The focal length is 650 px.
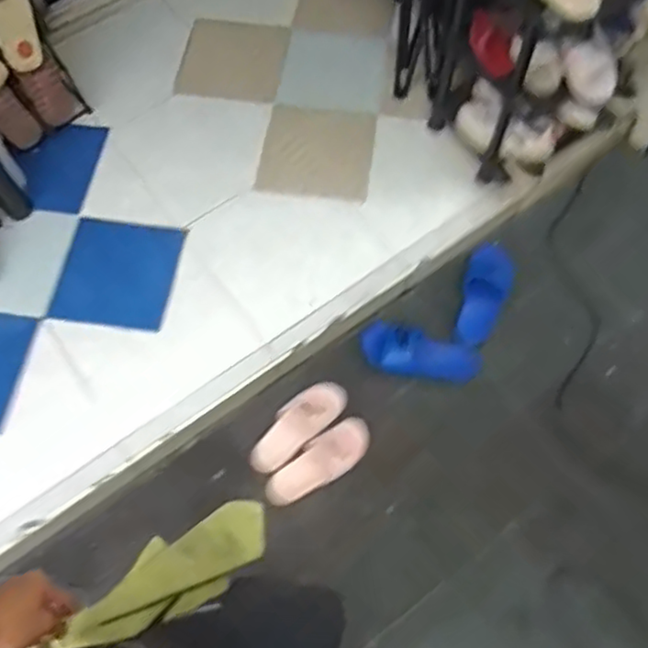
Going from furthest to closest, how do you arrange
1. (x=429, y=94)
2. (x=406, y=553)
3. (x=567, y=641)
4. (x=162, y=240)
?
(x=429, y=94)
(x=162, y=240)
(x=406, y=553)
(x=567, y=641)

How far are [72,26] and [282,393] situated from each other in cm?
138.6

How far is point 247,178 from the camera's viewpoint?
69.29 inches

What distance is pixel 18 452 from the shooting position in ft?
4.962

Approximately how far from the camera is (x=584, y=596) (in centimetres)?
139.0

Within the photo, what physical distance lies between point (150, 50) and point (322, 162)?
0.684 meters

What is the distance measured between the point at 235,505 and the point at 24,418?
67.6 cm

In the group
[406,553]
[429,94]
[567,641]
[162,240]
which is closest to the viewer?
[567,641]

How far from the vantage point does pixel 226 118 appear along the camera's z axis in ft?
6.103

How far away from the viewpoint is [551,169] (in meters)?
1.859

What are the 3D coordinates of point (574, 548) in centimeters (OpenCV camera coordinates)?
(55.0, 49.4, 142.8)

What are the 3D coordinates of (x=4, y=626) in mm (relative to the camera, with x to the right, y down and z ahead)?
(-297, 281, 603)

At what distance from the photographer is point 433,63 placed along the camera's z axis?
1.799 meters

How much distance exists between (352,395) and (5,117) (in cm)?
116.5

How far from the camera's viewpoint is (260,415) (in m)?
1.584

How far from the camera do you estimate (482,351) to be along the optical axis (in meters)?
1.652

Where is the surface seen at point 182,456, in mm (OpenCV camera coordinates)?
(-345, 323, 1578)

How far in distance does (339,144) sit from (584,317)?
80.7 cm

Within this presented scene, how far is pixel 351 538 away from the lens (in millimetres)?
1531

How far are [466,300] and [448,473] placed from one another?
43.8 cm

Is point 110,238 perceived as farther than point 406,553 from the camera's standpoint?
Yes

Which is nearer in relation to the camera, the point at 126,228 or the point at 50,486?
the point at 50,486
